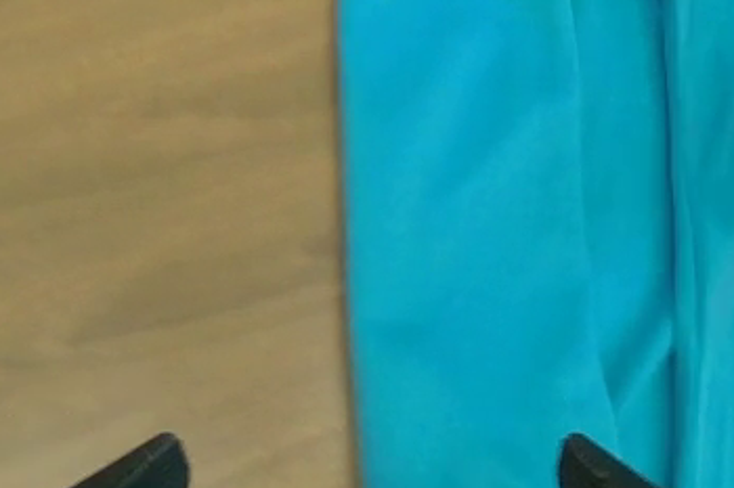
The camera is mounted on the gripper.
Q1. Would the gripper have to move left or right to meet the teal cloth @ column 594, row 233?
(A) right
(B) left
A1. A

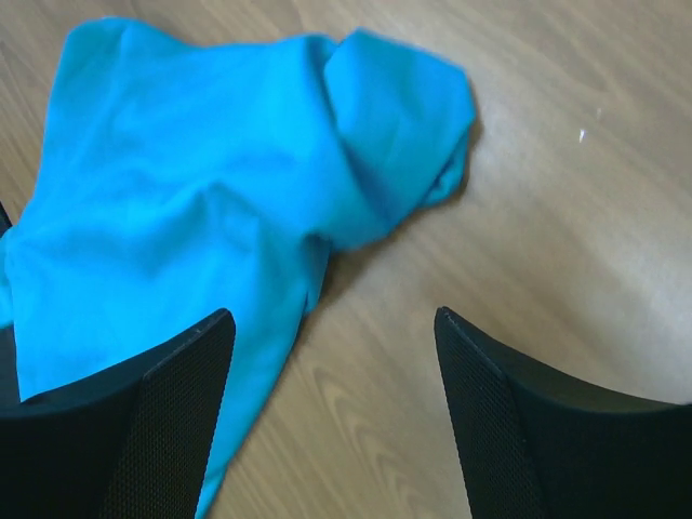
Q2. Would the gripper have to move left or right to meet the teal cloth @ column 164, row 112?
(A) left
(B) right
A2. A

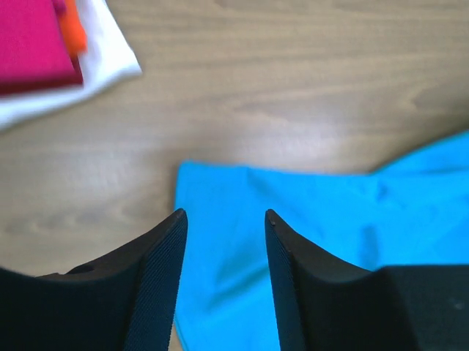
Q3. Would the gripper have to move left or right to meet the teal cloth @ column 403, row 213?
(A) right
(B) left
A3. A

